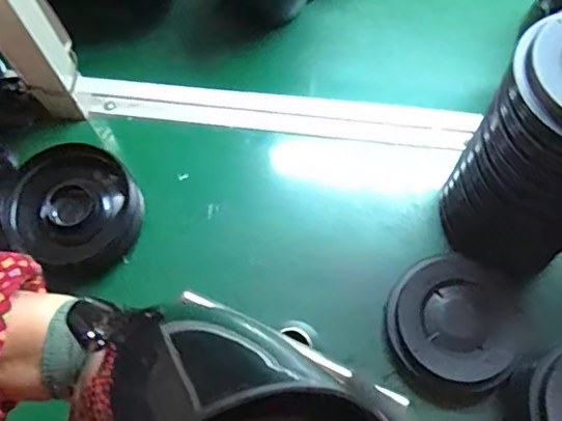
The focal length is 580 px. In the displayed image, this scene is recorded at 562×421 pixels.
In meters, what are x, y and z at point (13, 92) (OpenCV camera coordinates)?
(-0.285, -0.126, 0.614)

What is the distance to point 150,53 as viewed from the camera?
731 millimetres

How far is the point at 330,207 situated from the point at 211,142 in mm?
145

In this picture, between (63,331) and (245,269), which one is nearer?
(63,331)

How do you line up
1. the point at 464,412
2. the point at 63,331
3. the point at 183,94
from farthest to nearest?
the point at 183,94 > the point at 464,412 > the point at 63,331

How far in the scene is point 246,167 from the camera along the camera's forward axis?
1.946 feet

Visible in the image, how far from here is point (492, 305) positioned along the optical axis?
20.74 inches

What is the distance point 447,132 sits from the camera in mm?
612

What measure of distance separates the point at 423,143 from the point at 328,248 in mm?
159

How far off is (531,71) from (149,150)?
380 millimetres

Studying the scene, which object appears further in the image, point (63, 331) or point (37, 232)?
point (37, 232)

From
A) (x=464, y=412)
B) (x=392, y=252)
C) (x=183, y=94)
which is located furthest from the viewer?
(x=183, y=94)

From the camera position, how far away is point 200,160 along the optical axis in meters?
0.60

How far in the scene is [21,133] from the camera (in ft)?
2.02

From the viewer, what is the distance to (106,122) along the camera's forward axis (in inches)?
24.39

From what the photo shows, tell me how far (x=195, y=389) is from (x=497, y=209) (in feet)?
1.02

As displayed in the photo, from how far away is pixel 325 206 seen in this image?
575 millimetres

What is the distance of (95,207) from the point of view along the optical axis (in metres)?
0.55

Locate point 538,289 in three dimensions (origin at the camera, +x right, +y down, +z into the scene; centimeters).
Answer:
(24.7, 7.6, 55.1)

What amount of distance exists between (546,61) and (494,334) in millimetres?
244

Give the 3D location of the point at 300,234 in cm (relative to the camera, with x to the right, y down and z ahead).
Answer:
(1.9, 2.4, 56.3)

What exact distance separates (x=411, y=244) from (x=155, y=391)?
1.048 ft
